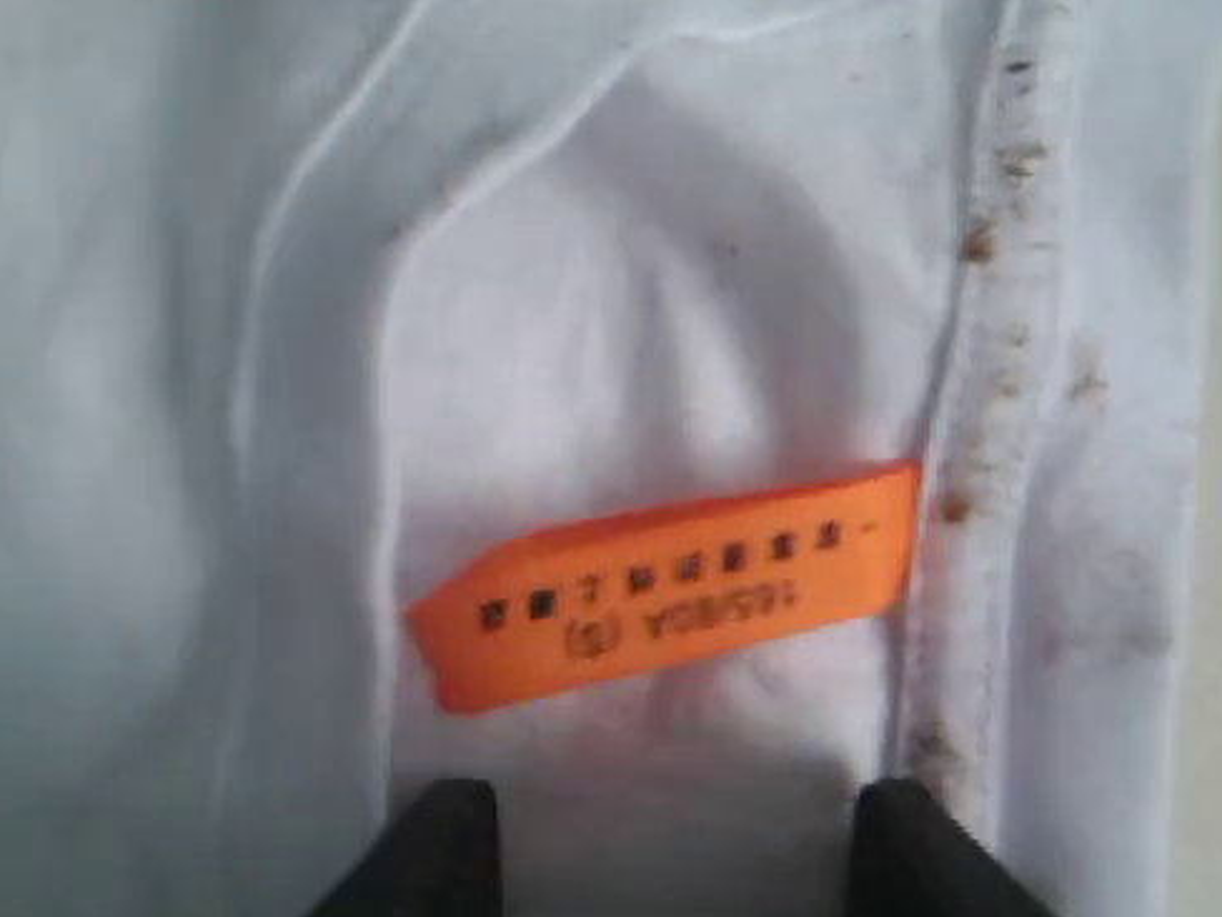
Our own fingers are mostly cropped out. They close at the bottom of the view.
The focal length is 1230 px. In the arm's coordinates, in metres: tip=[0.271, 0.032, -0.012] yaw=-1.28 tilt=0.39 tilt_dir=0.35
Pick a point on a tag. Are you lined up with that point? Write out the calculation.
Tag: pixel (662, 585)
Going straight down, the gripper lands at: (684, 869)
Gap right in the picture ≈ -0.002 m
Gap up in the picture ≈ 0.028 m
Picture right, in the arm's axes = (cos(yaw), sin(yaw)) = (cos(-1.28), sin(-1.28)) = (0.287, -0.958)
Picture up, in the arm's axes = (-sin(yaw), cos(yaw)) = (0.958, 0.287)
Move = gap right · picture right + gap up · picture up = -0.002 · (0.287, -0.958) + 0.028 · (0.958, 0.287) = (0.026, 0.010) m
New position = tip + move = (0.271, 0.032) + (0.026, 0.010) = (0.297, 0.042) m
Distance to move = √(0.026² + 0.010²) = 0.028 m
Lined up (within 0.02 m)? 0.028 ≥ 0.02, so no
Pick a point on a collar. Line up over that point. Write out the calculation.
Collar: pixel (987, 429)
Going straight down, the gripper lands at: (684, 869)
Gap right in the picture ≈ 0.030 m
Gap up in the picture ≈ 0.044 m
Picture right, in the arm's axes = (cos(yaw), sin(yaw)) = (cos(-1.28), sin(-1.28)) = (0.287, -0.958)
Picture up, in the arm's axes = (-sin(yaw), cos(yaw)) = (0.958, 0.287)
Move = gap right · picture right + gap up · picture up = 0.030 · (0.287, -0.958) + 0.044 · (0.958, 0.287) = (0.051, -0.016) m
New position = tip + move = (0.271, 0.032) + (0.051, -0.016) = (0.322, 0.016) m
Distance to move = √(0.051² + (-0.016)²) = 0.053 m
Lined up before the move (within 0.02 m)? 0.053 ≥ 0.02, so no
